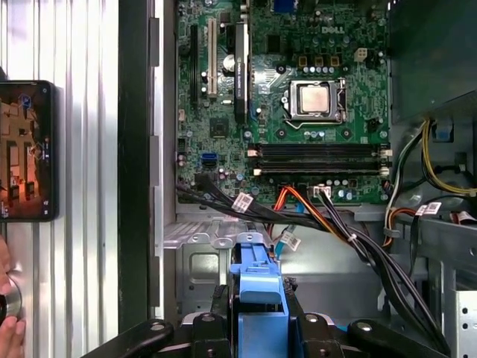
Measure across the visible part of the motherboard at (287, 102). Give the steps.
Real span ≈ 24.1 cm
Endpoints: (178, 102), (387, 102)
Apparent span = 387 - 178 = 209 px
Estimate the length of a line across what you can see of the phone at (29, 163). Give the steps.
Real span ≈ 16.3 cm
Endpoints: (29, 81), (29, 221)
Apparent span = 221 - 81 = 140 px
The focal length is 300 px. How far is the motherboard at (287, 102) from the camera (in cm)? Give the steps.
Distance from the camera = focal length × real span / apparent span = 300 × 24.1 / 209 = 34.6 cm
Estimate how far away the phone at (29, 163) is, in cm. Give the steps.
Distance from the camera = focal length × real span / apparent span = 300 × 16.3 / 140 = 34.9 cm
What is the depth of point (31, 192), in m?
0.342
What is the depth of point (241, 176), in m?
0.329
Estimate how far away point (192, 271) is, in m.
0.349
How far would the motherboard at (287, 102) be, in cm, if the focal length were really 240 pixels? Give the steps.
Distance from the camera = focal length × real span / apparent span = 240 × 24.1 / 209 = 27.7 cm
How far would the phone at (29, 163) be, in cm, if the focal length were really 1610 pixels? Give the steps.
Distance from the camera = focal length × real span / apparent span = 1610 × 16.3 / 140 = 187.4 cm
